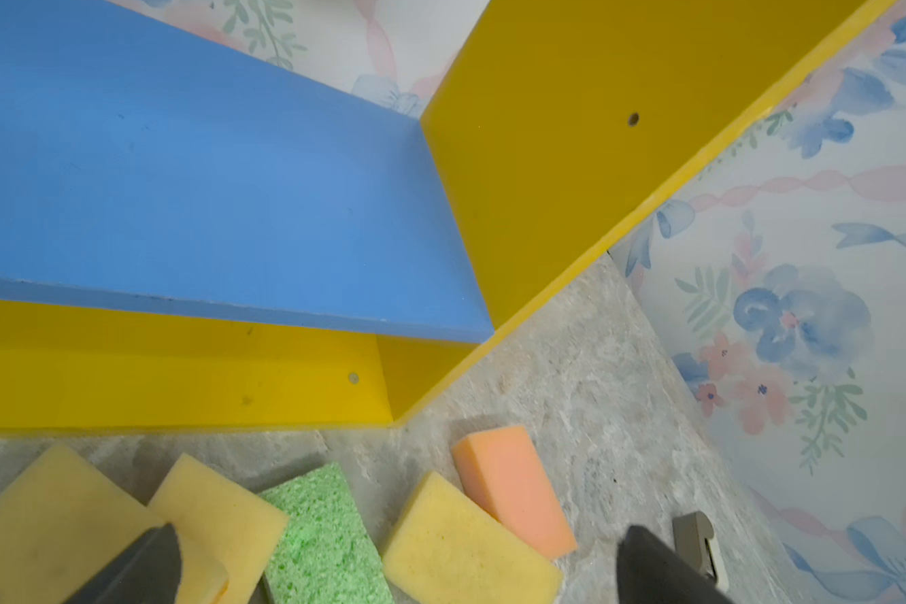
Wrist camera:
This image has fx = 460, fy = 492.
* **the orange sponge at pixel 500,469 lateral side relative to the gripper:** right
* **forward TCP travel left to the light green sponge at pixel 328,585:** 11 cm
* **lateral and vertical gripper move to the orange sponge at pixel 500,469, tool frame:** right: 9 cm; down: 20 cm
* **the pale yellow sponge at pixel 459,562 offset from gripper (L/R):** right: 5 cm
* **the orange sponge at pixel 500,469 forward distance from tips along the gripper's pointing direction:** 21 cm
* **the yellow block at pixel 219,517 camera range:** 25 cm
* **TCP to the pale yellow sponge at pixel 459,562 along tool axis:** 14 cm
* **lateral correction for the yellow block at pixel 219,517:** left
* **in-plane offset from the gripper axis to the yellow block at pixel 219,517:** left: 9 cm; down: 13 cm
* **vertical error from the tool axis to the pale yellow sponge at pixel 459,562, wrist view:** down: 21 cm
